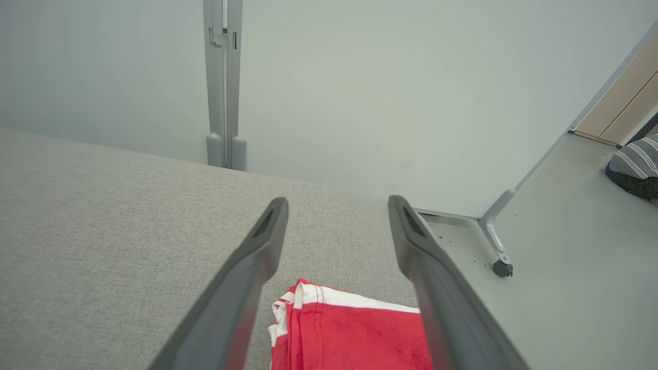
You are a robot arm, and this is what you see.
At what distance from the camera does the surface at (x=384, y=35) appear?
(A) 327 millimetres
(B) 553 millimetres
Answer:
B
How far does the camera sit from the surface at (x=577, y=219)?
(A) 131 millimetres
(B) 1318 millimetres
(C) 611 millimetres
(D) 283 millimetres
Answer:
B
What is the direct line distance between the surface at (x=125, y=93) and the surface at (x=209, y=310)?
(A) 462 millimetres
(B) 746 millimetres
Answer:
B
